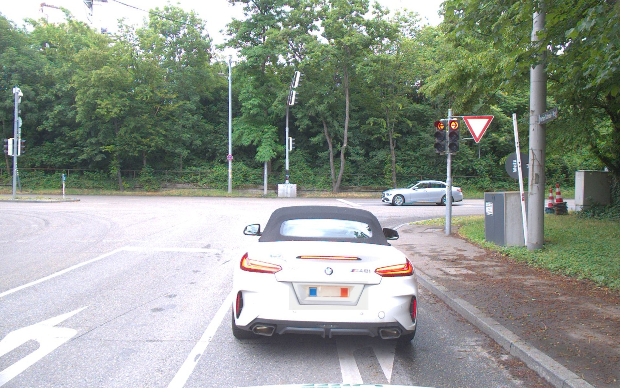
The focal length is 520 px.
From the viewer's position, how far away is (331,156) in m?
40.5

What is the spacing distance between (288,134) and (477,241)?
32.4 meters

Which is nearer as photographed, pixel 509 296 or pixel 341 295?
pixel 341 295

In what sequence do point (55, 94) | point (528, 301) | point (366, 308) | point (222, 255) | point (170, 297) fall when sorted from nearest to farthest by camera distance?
point (366, 308)
point (528, 301)
point (170, 297)
point (222, 255)
point (55, 94)

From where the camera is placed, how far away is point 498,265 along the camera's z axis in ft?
32.6

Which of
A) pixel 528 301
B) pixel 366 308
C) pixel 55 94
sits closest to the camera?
pixel 366 308

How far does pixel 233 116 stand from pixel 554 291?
133 feet

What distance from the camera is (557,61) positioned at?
1064 cm

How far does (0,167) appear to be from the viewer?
132ft

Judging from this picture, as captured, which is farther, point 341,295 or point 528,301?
point 528,301

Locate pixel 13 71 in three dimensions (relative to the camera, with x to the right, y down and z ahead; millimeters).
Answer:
(-21433, -8095, 37052)

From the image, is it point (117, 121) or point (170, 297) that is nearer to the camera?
point (170, 297)

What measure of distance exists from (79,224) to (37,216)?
4510 mm

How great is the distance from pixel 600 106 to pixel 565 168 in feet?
93.5

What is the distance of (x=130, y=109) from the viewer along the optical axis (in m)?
36.5

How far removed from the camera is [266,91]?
4073cm

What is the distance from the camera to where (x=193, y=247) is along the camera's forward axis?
12.3m

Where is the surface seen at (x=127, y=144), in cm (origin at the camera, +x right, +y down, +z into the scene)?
(-1368, -322, 3793)

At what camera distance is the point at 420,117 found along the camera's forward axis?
142 ft

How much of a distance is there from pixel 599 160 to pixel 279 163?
26577 millimetres

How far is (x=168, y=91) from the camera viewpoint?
38.6 metres

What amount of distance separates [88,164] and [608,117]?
121 ft

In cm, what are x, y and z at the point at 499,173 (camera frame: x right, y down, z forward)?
(1492, -135, 4223)
